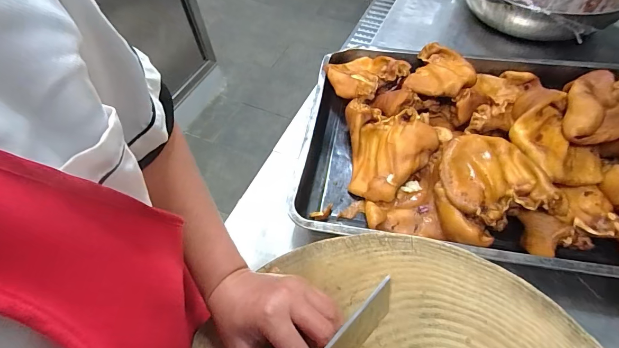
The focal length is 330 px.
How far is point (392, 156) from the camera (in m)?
0.50
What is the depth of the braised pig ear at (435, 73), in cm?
56.6
